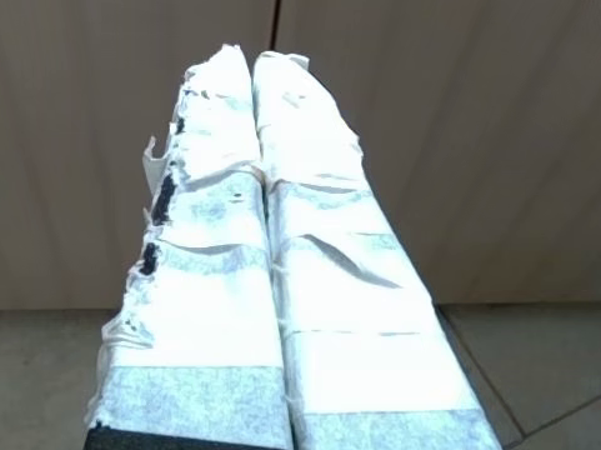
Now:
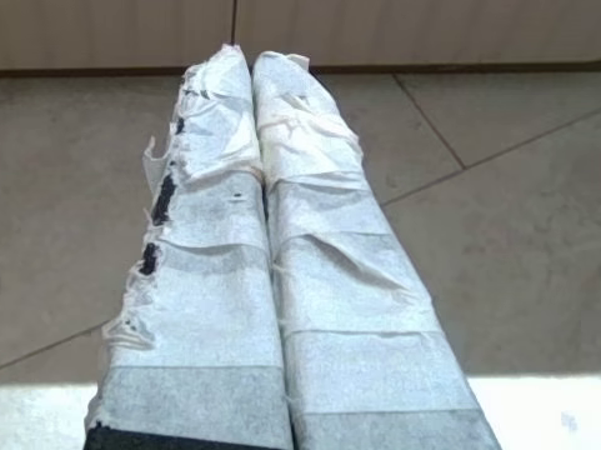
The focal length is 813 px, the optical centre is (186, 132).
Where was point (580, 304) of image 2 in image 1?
out of view
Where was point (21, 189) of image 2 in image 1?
out of view
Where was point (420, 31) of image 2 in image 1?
[474, 278]
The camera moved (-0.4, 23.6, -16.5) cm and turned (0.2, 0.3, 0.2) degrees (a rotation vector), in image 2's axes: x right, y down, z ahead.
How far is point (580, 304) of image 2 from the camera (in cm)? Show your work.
Same point in image 1: out of view, so can't triangulate
Depth by eye ≈ 80.0 cm
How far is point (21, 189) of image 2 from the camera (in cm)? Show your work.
Same point in image 1: out of view, so can't triangulate
Depth by eye ≈ 87.6 cm
